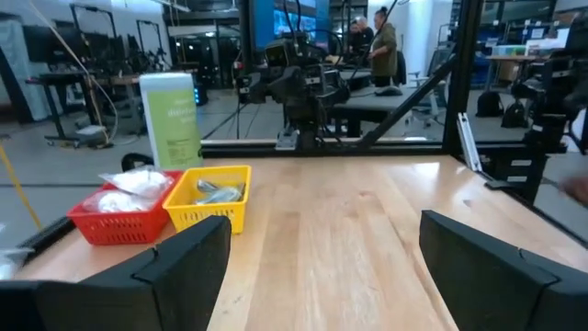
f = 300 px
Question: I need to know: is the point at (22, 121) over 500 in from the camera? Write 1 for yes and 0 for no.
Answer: 0

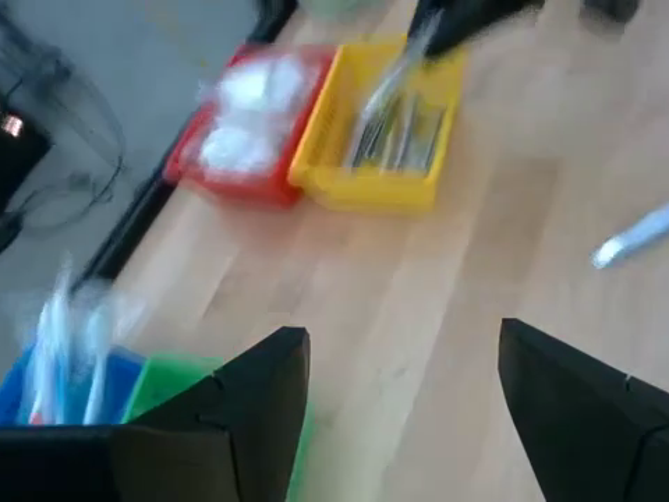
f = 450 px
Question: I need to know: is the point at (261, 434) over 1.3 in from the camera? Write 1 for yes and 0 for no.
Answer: 1

